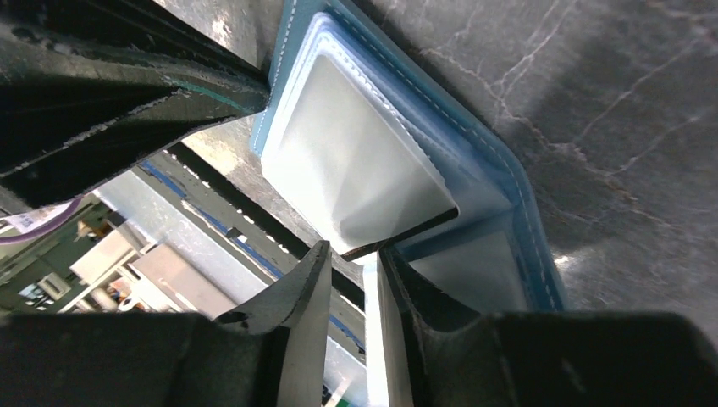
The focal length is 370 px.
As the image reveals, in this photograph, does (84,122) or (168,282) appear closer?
(84,122)

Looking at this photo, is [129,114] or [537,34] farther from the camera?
[129,114]

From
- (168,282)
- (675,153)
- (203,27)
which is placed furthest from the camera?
(168,282)

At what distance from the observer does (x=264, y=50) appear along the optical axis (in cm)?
12.5

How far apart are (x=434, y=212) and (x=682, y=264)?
2.43 inches

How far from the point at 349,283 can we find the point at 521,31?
0.631ft

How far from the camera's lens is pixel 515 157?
3.69 inches

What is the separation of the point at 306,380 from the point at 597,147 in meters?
0.082

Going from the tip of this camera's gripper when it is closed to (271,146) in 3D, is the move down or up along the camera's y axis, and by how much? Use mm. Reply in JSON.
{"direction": "up", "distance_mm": 41}

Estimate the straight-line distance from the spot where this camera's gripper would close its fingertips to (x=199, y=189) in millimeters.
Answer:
186

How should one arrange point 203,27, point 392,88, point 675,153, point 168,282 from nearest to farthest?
point 675,153
point 392,88
point 203,27
point 168,282

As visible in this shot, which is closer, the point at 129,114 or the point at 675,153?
the point at 675,153

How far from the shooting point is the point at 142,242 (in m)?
0.799

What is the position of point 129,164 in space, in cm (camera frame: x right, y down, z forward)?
(-7.3, -1.3, 11.7)

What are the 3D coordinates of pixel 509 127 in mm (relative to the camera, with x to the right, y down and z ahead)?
(37, -19, 90)

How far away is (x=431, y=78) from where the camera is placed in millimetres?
93

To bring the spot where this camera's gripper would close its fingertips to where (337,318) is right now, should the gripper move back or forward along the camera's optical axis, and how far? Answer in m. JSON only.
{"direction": "forward", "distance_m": 0.150}

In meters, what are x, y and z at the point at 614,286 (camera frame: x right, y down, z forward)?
(0.074, 0.023, 0.104)

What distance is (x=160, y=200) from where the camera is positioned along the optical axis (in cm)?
39.6

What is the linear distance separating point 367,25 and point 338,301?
0.214 metres

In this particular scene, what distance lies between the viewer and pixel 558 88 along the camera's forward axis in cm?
7.6

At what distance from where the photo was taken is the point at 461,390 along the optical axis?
43 mm

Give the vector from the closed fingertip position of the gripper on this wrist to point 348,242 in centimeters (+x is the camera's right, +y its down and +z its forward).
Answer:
(-0.3, -0.1, 0.8)

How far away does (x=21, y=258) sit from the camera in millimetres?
3868

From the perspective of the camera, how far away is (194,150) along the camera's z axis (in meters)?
0.237

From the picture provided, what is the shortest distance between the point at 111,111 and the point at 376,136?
7.3 centimetres
